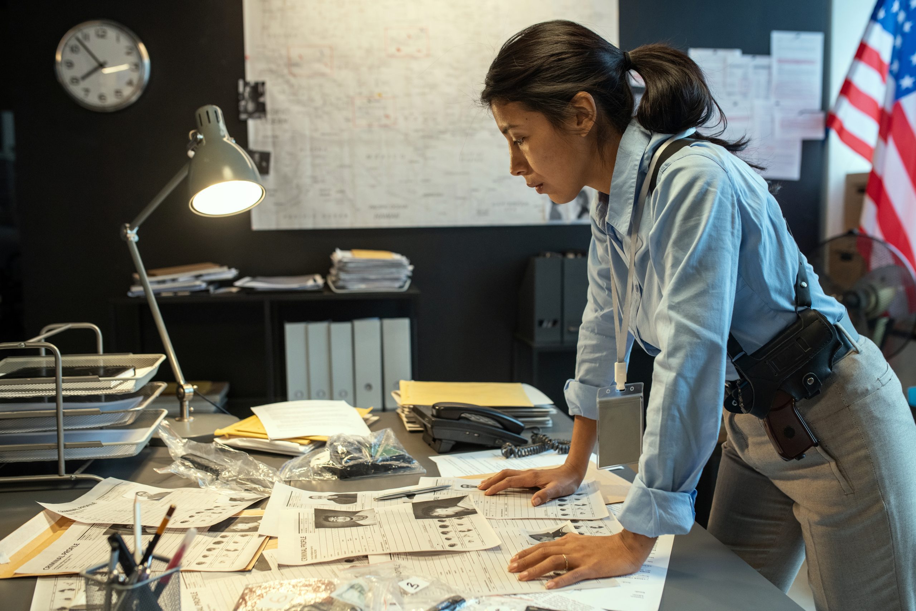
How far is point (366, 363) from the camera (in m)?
2.938
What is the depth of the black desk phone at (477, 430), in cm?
135.9
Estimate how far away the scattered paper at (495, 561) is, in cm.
84.4
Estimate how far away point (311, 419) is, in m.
1.441
